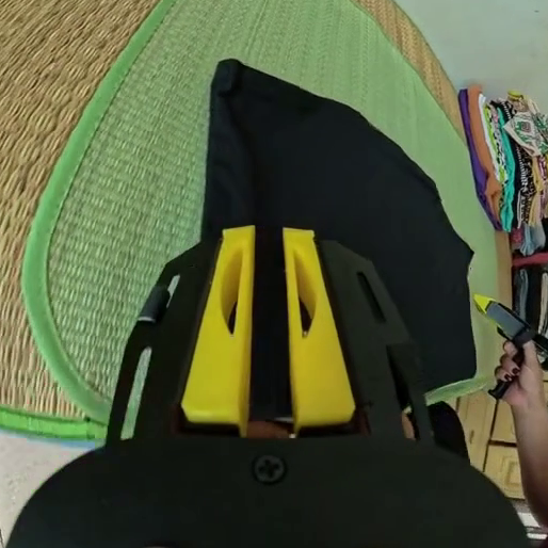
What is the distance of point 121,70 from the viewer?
0.801 feet

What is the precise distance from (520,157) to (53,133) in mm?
1523

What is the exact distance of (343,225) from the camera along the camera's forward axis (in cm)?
40.9

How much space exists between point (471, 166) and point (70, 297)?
57.75 inches

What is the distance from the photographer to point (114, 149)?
0.797ft

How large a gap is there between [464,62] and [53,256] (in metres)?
1.691

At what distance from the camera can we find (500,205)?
1120 millimetres

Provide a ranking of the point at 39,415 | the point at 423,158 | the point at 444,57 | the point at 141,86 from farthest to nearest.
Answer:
the point at 444,57
the point at 423,158
the point at 141,86
the point at 39,415

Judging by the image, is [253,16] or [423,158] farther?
[423,158]

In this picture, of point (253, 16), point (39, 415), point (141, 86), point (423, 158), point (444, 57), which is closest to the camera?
point (39, 415)

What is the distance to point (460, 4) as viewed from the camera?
751mm

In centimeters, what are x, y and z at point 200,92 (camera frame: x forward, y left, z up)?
(30.7, 8.7, 21.3)

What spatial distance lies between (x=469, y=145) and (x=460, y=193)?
433 millimetres

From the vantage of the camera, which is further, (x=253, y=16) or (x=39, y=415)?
(x=253, y=16)

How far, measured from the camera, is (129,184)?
251 mm

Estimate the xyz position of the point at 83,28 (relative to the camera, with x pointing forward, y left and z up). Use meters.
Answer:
(0.214, 0.210, 0.261)

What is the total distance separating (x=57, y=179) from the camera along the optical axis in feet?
0.682

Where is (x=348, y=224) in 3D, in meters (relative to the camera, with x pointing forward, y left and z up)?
(0.416, -0.106, 0.070)

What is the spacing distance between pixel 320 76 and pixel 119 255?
46.0 cm

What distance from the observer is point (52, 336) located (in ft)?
0.651

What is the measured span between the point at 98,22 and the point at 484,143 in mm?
1460

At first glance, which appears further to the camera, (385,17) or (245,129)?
(385,17)

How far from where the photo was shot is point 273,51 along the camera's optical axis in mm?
392
